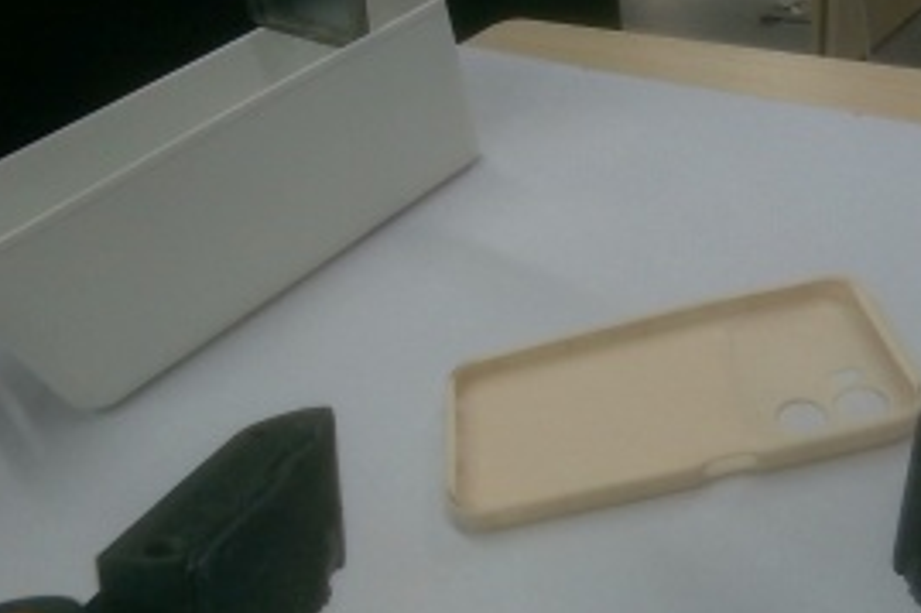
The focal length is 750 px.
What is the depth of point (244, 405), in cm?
33.7
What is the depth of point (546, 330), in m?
0.328
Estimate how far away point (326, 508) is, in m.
0.089
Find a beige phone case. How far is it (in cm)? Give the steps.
Position in the image: (754, 381)
Edge pixels: (449, 451), (900, 350)
Apparent size = sqrt((900 - 449)**2 + (451 - 350)**2) = 462 px
Physical size ~ 17.0 cm
Depth = focal length * physical size / apparent size = 750 * 17.0 / 462 = 27.6 cm
